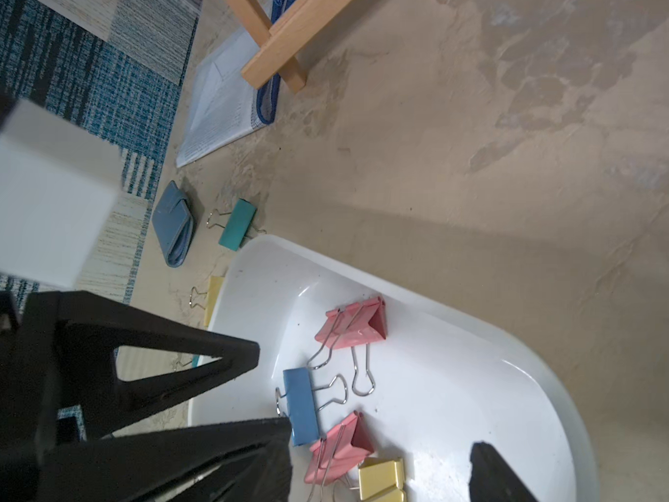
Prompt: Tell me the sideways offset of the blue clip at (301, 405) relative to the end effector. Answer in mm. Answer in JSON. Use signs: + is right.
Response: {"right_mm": -60}

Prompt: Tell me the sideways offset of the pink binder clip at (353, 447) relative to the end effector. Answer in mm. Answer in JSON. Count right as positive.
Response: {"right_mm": -17}

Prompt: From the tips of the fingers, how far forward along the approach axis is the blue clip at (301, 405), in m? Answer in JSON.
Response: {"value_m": 0.120}

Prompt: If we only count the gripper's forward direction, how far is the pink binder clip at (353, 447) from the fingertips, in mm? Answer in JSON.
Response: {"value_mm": 83}

